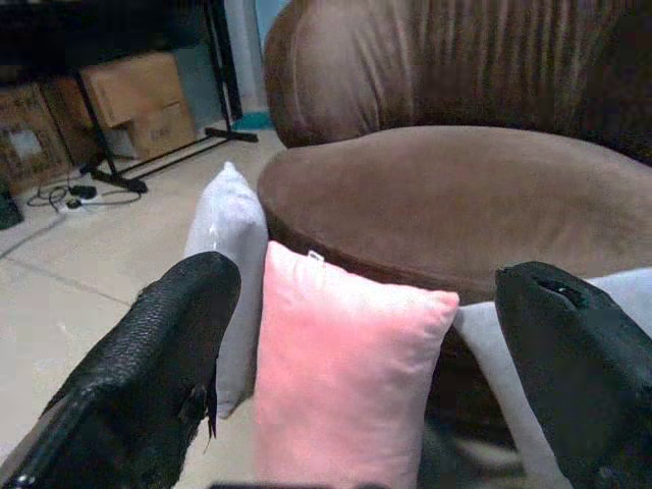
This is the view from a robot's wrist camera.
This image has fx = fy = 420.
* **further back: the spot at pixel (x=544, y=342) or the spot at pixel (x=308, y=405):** the spot at pixel (x=308, y=405)
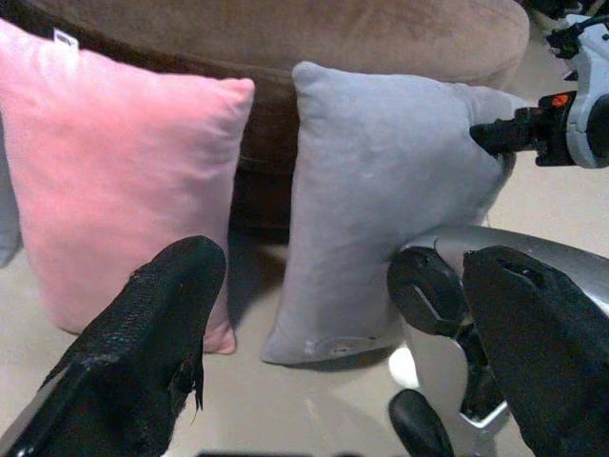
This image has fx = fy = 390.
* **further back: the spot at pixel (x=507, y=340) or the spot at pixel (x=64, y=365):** the spot at pixel (x=507, y=340)
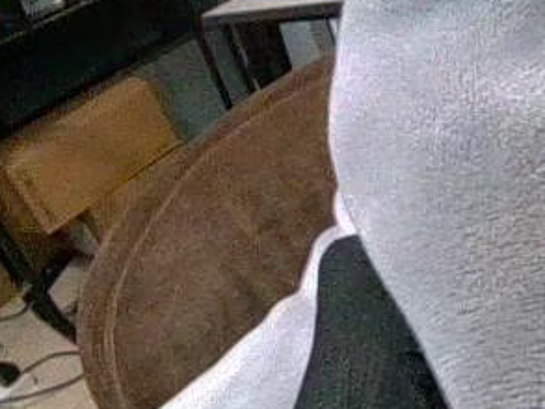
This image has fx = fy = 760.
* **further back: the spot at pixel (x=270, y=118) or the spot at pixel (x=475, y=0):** the spot at pixel (x=270, y=118)
